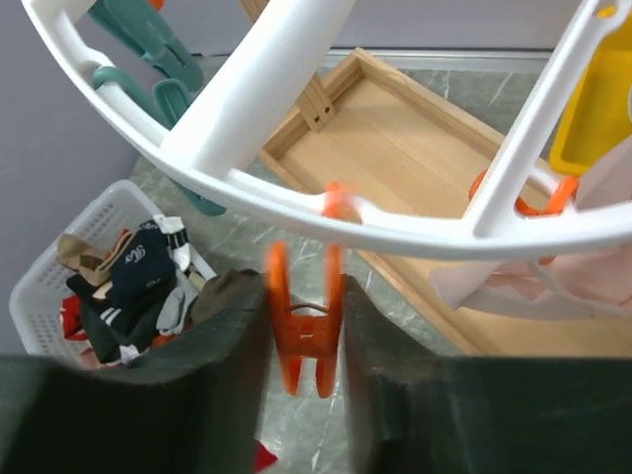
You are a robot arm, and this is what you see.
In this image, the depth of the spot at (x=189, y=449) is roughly 6.1 centimeters.
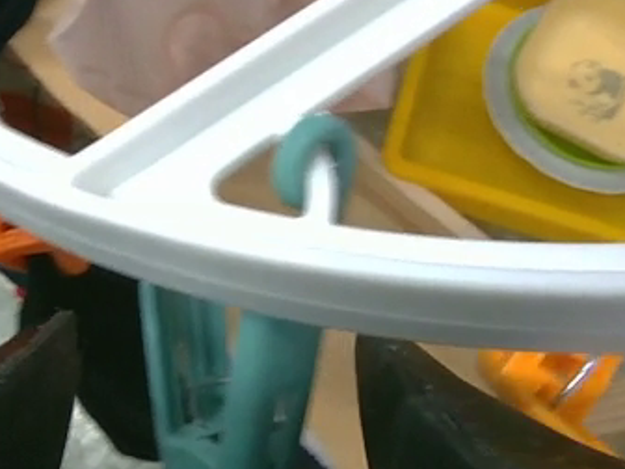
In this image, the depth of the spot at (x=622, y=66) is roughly 64.8 centimeters.
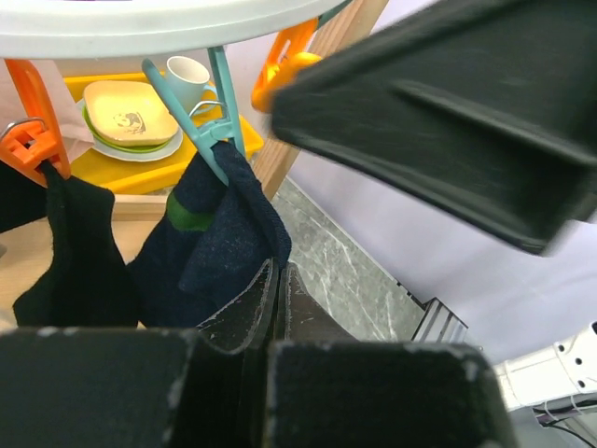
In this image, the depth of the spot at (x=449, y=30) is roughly 8.2 centimeters.
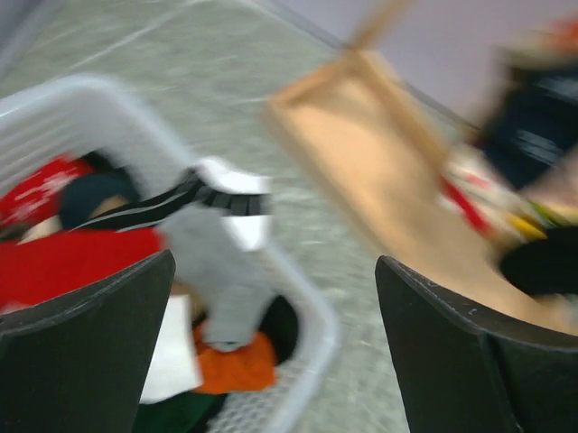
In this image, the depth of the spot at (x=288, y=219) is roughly 48.0 centimeters.
